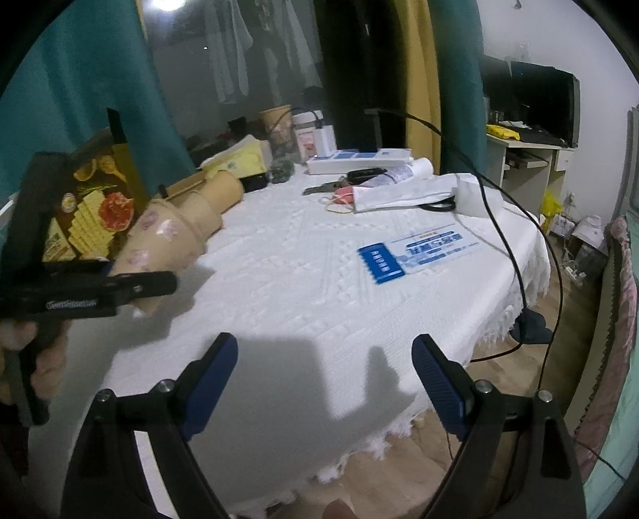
how far away is pixel <298, 343> from the camera in this shot Answer: 0.177 m.
camera to pixel <179, 197> distance pls Answer: 0.418 m.
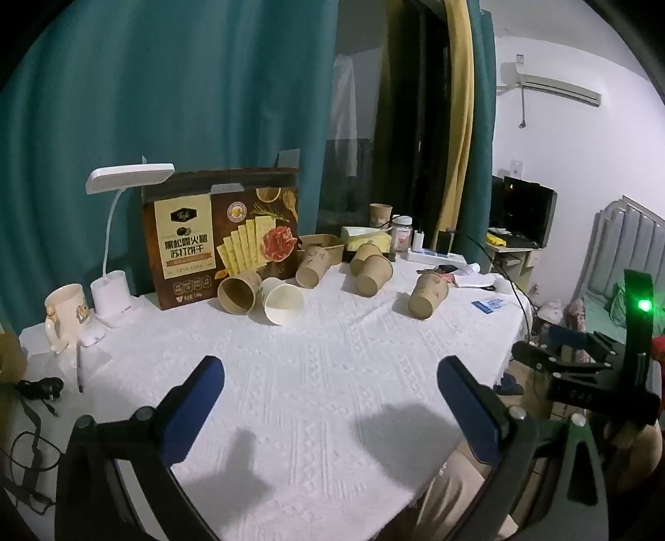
how far away is pixel <344, 209> from the camera in this shot Answer: 1.459 m.
camera to pixel <417, 346> distance pls Answer: 0.402 m.
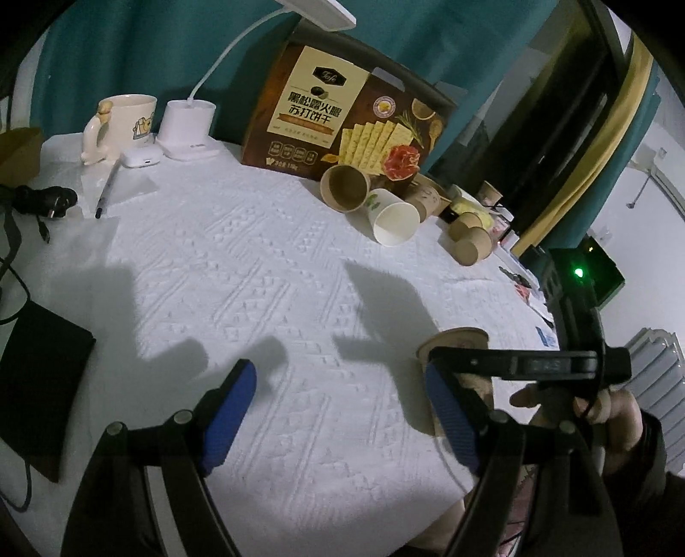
how far away is pixel <219, 475> from the camera in this shot Answer: 0.114 m.
camera to pixel <238, 219> distance pls Answer: 0.270 m.
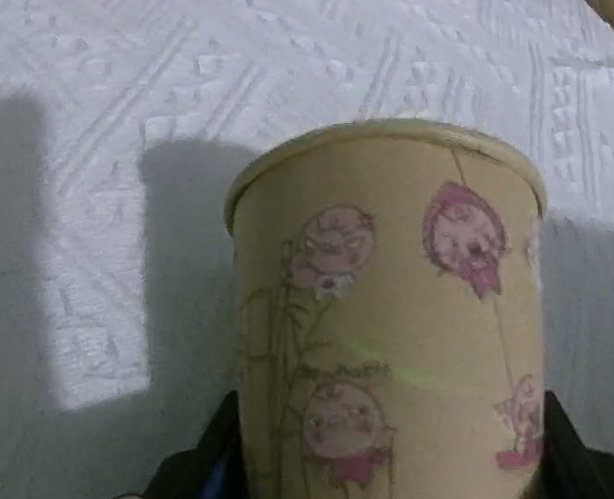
how far away is pixel <400, 289> from the camera in this shot Answer: 0.084 m.
camera to pixel <422, 235> distance pls Answer: 0.087 m.
